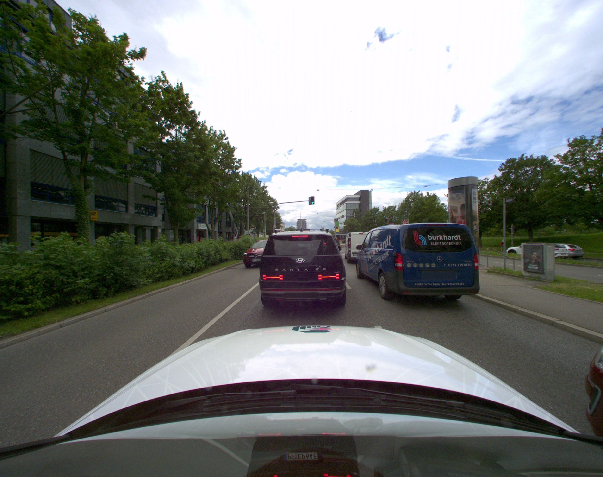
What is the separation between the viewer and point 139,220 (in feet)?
70.6

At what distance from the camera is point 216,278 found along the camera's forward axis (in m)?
10.2

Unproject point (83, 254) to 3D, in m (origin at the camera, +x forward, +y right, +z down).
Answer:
(5.98, -5.42, 0.40)

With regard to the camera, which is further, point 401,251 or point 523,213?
point 523,213

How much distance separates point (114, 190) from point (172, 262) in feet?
47.5

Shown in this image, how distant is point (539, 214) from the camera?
28.6 meters

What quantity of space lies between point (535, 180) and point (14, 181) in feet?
158

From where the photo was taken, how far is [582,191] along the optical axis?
69.6 ft

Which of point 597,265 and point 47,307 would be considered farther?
point 597,265

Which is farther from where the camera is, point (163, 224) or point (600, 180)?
point (163, 224)

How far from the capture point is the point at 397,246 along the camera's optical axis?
5.05 metres

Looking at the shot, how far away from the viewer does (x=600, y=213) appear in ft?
67.8

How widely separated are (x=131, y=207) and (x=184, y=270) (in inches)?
584

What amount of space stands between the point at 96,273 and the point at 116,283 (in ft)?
3.27

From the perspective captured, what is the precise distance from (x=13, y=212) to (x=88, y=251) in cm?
1158

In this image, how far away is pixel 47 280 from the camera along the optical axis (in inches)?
207

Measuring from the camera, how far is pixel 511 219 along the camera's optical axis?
33728mm

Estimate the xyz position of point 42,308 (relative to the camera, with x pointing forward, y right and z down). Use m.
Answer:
(5.08, -5.42, 1.44)

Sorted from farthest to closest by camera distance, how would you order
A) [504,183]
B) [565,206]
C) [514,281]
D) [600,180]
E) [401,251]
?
[504,183], [565,206], [600,180], [514,281], [401,251]

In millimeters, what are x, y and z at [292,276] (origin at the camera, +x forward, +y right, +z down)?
(4501, -165, 727)

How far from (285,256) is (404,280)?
2622 mm

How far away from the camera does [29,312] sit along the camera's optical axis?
187 inches

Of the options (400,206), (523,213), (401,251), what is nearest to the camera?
(401,251)
